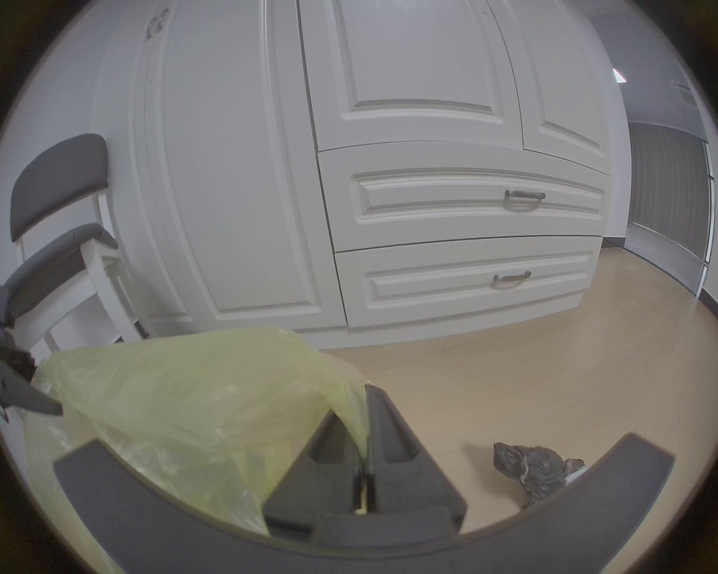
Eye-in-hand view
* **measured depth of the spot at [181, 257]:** 36.2 cm
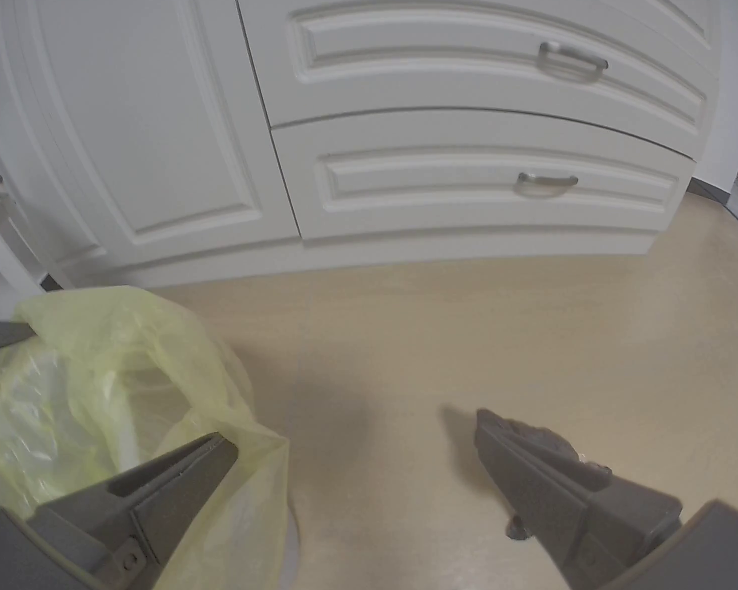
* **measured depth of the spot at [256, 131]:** 28.9 cm
